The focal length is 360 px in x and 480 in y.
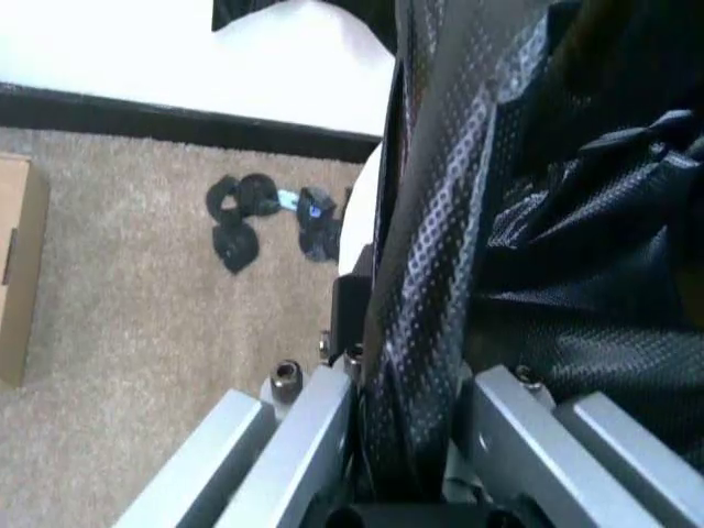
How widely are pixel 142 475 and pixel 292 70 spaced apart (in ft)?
1.384

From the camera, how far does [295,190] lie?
1.982ft

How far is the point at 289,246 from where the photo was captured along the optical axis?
1.860ft

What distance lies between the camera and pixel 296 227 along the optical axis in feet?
1.911

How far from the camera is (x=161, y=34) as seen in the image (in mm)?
412

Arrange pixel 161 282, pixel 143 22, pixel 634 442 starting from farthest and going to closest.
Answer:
pixel 161 282
pixel 143 22
pixel 634 442

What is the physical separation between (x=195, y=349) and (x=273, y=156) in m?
0.275

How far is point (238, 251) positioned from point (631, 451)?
1.690 feet

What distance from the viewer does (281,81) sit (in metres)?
0.506

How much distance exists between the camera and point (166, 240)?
1.630ft

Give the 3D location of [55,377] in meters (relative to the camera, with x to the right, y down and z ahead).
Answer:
(-0.332, 0.095, 0.397)

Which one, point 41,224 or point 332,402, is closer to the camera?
point 332,402

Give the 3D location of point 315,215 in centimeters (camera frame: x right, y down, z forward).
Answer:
(-5.7, -6.4, 59.7)

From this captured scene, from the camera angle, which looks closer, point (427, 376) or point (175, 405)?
point (427, 376)

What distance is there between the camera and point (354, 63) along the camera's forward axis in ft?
1.670

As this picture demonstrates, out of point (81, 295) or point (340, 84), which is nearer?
point (81, 295)

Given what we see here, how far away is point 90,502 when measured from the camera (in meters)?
0.372

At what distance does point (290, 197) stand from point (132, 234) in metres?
0.235

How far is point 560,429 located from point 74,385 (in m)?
0.492

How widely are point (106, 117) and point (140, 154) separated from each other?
5.4 centimetres

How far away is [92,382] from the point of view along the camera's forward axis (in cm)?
40.9

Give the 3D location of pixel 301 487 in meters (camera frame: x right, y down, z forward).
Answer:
(-0.009, 0.030, 0.064)

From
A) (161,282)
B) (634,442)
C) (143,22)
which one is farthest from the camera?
(161,282)
